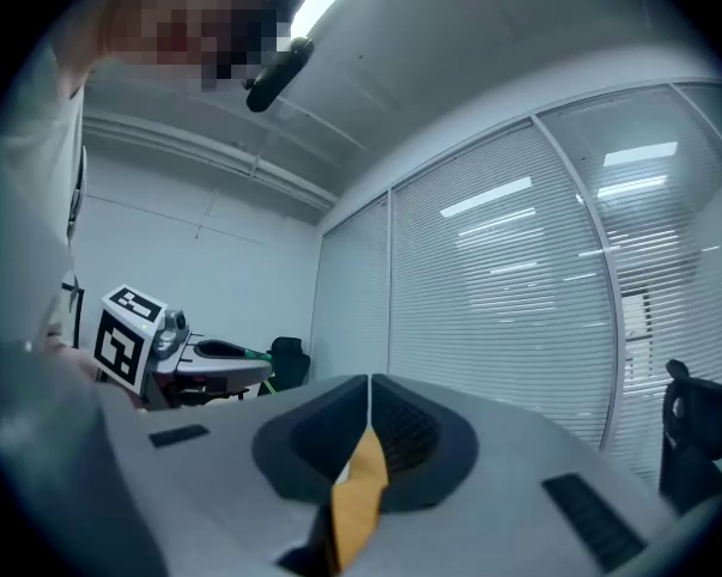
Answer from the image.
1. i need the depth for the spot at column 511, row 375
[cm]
Approximately 55.4 centimetres
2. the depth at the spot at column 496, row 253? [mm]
Approximately 694 millimetres
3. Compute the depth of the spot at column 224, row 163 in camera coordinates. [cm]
Approximately 138.3 centimetres
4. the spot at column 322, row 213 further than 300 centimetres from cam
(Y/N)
N
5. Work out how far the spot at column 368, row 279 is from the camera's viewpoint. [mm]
Approximately 1336 millimetres
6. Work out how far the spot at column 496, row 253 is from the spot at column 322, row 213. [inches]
Approximately 84.3 inches
